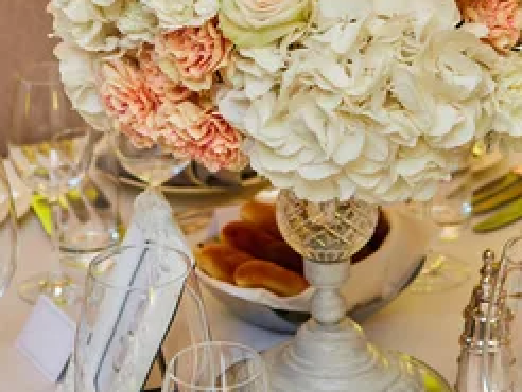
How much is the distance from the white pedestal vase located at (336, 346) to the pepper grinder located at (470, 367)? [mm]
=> 86 mm
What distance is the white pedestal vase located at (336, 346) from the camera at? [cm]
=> 171.1 cm
